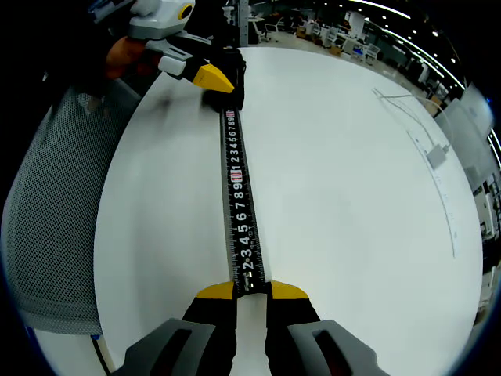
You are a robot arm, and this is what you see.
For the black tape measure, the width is 2.4 cm.
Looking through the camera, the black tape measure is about 12.0 cm away.
